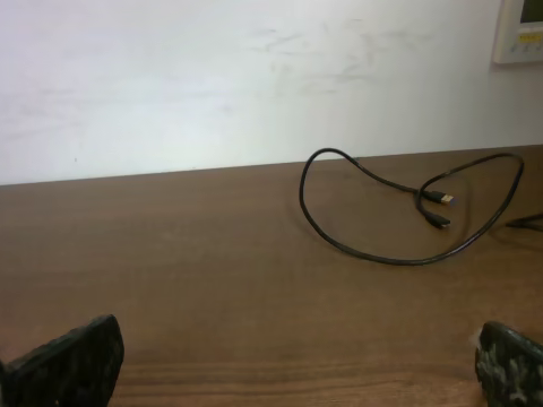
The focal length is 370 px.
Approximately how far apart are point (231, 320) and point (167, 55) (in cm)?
40.6

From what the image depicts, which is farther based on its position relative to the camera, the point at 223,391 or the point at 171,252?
the point at 171,252

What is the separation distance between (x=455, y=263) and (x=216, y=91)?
41.8 cm

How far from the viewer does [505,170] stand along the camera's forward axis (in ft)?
1.73

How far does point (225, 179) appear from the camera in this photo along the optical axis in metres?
0.59

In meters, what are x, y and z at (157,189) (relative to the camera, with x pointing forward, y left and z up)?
(0.589, 0.175, 0.022)

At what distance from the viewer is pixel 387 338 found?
29.5 centimetres

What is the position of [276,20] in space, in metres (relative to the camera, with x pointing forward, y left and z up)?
(0.522, -0.008, 0.260)

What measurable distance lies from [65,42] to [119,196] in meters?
0.23

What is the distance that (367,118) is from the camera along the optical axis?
1.924ft

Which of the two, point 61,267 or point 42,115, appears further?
point 42,115

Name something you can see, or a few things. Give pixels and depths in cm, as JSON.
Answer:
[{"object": "wall", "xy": [170, 78], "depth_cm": 56.8}]

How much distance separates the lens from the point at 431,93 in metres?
0.56

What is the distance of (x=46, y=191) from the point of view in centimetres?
62.2

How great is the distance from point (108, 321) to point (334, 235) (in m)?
0.35

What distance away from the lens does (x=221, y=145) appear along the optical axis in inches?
24.35

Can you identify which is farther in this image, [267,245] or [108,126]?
[108,126]

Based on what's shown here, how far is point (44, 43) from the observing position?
55.0 centimetres
